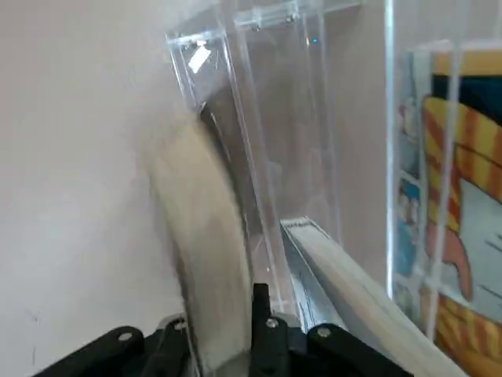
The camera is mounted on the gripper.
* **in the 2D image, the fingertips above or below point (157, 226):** Below
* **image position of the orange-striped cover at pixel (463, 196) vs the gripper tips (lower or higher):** Higher
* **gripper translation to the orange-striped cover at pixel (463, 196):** Right 3.0 inches, up 2.3 inches and back 2.0 inches
